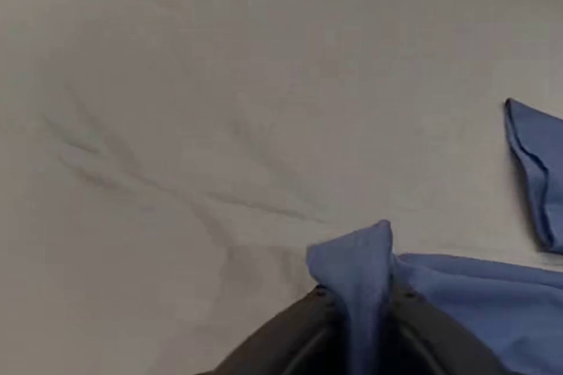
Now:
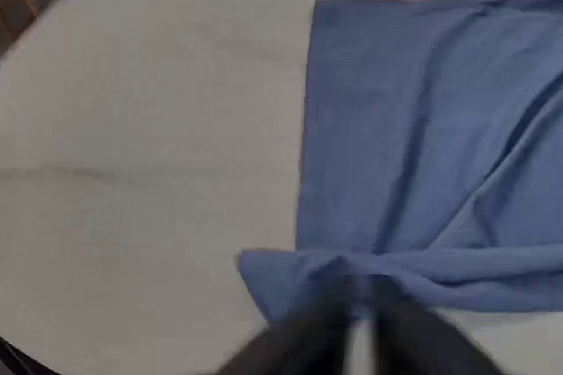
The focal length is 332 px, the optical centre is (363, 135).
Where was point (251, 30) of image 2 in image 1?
[99, 105]
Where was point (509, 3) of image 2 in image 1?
[522, 122]
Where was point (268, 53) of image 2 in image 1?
[100, 172]
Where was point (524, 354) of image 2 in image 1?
out of view
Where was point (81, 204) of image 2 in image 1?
out of view
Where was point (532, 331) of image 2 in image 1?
out of view
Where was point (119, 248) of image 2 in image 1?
out of view
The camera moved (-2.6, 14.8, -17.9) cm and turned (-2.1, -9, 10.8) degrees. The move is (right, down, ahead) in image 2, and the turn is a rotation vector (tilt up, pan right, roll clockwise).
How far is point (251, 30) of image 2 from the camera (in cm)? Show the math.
Same point in image 1: (99, 105)
Lens distortion: too large to triangulate
Depth by eye ≈ 42.3 cm
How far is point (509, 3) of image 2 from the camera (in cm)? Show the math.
Same point in image 1: (522, 122)
Lens distortion: too large to triangulate
Depth by eye ≈ 45.9 cm
